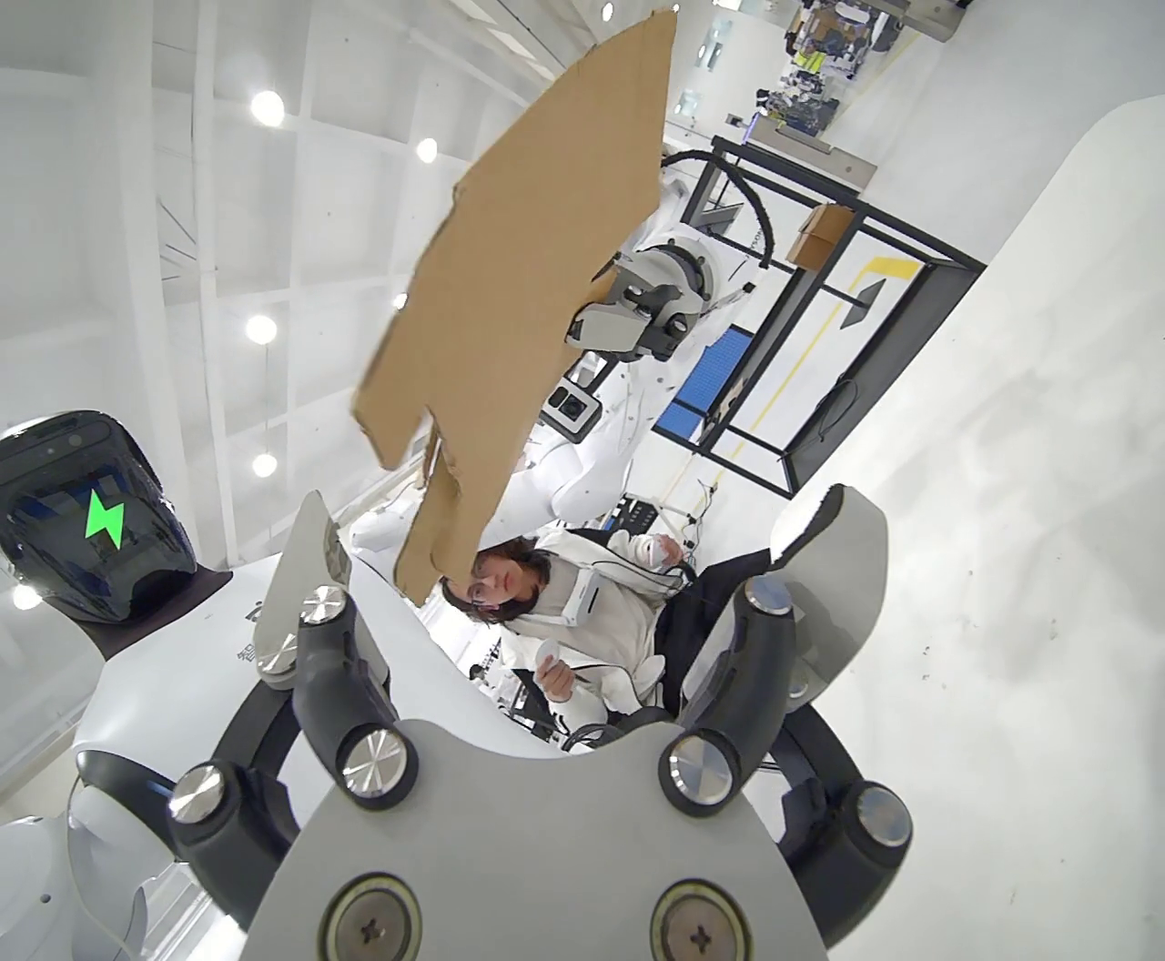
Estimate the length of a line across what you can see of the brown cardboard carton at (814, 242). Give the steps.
True span: about 19.5 cm
Opposite edges: (800, 266), (837, 205)
Span in pixels = sqrt((837 - 800)^2 + (266 - 205)^2) = 71 px
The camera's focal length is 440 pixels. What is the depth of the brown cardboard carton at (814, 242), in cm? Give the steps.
Distance = focal length * true span / span in pixels = 440 * 19.5 / 71 = 120.8 cm
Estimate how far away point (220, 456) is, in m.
3.44
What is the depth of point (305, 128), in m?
2.82
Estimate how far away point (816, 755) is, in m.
0.08
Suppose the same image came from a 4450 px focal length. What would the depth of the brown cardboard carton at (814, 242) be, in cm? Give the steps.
Distance = focal length * true span / span in pixels = 4450 * 19.5 / 71 = 1222.2 cm
